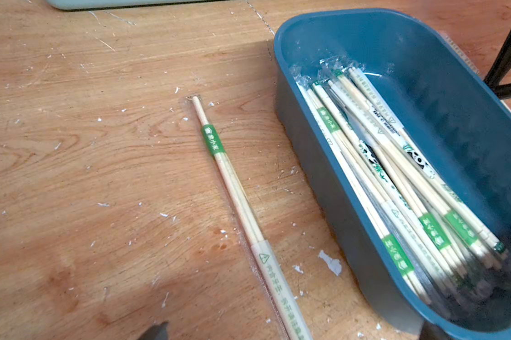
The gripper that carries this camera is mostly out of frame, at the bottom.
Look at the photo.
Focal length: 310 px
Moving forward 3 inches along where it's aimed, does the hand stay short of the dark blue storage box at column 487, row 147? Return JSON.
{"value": true}
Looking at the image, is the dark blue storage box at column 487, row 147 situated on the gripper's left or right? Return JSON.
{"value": "right"}
